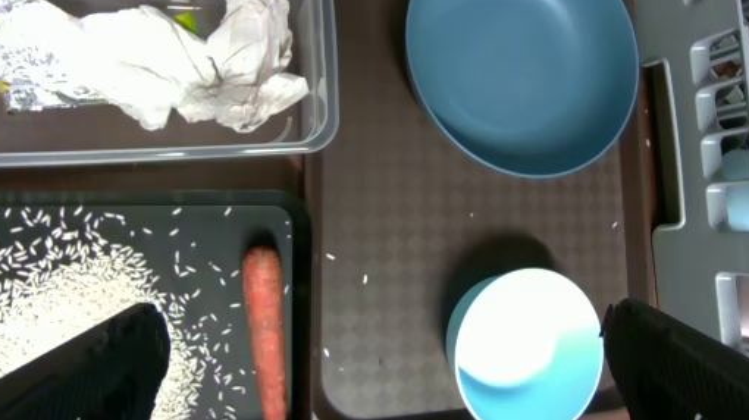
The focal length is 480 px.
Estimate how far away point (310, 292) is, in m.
0.353
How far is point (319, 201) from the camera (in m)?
0.363
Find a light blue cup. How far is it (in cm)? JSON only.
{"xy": [523, 326], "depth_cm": 39.1}
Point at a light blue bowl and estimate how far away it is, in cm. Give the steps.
Position in the image: (520, 40)
Edge pixels: (407, 50), (636, 50)
Size in the image = 636 - 407 = 229 px
Real size ~ 19.4 cm
Distance = focal length * real size / size in the image = 480 * 19.4 / 229 = 40.7 cm
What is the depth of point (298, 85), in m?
0.307
